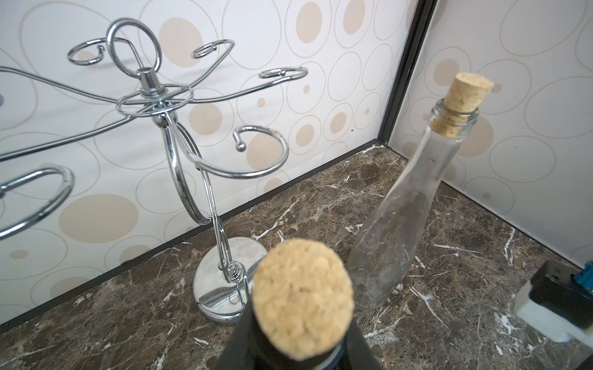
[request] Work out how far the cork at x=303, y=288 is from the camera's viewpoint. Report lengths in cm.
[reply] About 5.8 cm
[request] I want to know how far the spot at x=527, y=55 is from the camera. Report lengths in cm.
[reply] About 39.3 cm
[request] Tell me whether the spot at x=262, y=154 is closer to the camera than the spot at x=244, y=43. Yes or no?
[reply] No
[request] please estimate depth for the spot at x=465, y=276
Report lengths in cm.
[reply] About 38.4 cm
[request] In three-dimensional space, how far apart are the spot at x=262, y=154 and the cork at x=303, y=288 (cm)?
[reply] About 45.4 cm
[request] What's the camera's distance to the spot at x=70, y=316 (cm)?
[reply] About 35.2 cm
